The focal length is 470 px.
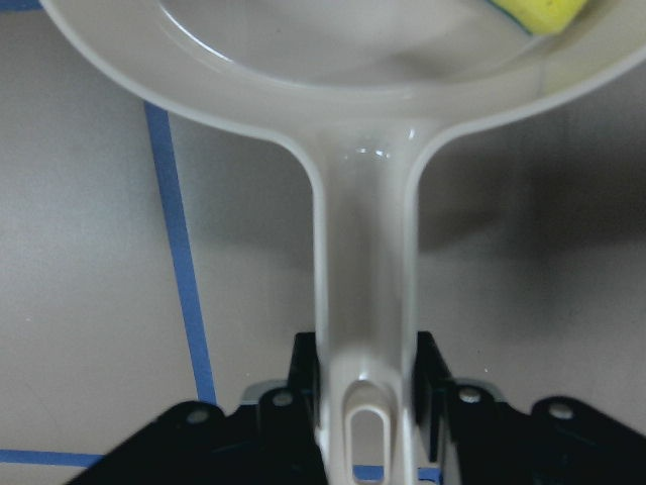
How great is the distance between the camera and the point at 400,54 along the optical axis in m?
0.176

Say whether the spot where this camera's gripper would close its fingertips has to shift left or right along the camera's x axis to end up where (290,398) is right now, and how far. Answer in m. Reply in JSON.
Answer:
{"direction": "left", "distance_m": 0.021}

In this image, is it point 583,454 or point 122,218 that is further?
point 122,218

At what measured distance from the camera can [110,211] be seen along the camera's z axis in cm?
21.5

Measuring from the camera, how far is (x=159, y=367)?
9.47 inches

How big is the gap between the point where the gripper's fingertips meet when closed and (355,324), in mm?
11

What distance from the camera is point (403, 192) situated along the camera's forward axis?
15.8 cm

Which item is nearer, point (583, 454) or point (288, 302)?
point (583, 454)

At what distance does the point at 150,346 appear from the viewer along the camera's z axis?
237 millimetres

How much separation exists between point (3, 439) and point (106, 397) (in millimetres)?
78

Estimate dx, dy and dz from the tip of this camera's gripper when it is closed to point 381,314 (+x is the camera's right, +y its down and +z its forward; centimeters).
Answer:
(0.6, -1.3, 0.3)

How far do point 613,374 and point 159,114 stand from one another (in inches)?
9.12

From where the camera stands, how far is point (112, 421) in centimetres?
25.6

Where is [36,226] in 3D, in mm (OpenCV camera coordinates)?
(-138, -7, 221)

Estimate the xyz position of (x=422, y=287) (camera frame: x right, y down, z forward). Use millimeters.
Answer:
(41, 21, 211)

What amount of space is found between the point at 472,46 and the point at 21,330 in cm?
25.2

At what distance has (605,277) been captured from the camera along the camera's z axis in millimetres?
201

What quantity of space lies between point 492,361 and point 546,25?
0.469ft

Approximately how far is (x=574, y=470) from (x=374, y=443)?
0.129 metres

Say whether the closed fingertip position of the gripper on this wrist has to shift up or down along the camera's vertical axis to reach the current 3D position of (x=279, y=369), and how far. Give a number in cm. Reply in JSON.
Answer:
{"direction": "down", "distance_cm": 2.5}

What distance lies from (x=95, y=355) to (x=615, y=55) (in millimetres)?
258

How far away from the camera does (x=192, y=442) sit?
9.5 cm

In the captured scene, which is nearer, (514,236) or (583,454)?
(583,454)

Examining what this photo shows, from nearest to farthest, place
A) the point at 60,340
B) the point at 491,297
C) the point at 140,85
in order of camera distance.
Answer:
the point at 140,85, the point at 491,297, the point at 60,340

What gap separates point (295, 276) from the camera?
0.706 ft

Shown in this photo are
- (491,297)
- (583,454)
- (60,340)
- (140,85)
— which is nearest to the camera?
(583,454)

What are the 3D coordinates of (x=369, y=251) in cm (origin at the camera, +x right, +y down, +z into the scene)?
(1.3, 0.3, 16.3)
